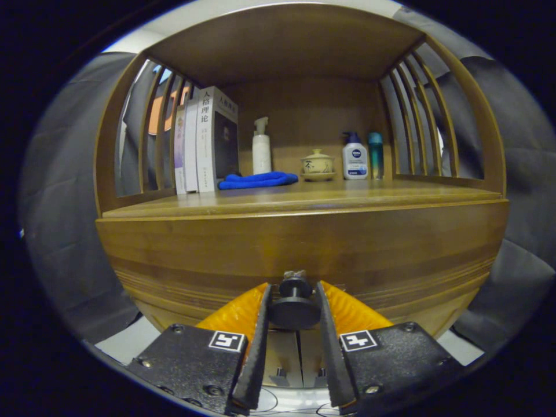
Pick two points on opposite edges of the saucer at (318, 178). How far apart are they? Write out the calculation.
Real size ~ 7.0 cm
Edge pixels: (302, 177), (334, 176)
Size in the image = sqrt((334 - 302)**2 + (177 - 176)**2) = 32 px
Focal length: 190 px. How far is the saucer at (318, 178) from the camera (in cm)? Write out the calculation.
Depth = focal length * real size / size in the image = 190 * 7.0 / 32 = 41.6 cm
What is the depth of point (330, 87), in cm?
40.2
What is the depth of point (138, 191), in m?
0.23
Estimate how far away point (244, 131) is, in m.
0.44
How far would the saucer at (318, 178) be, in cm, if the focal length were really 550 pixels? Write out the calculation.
Depth = focal length * real size / size in the image = 550 * 7.0 / 32 = 120.3 cm
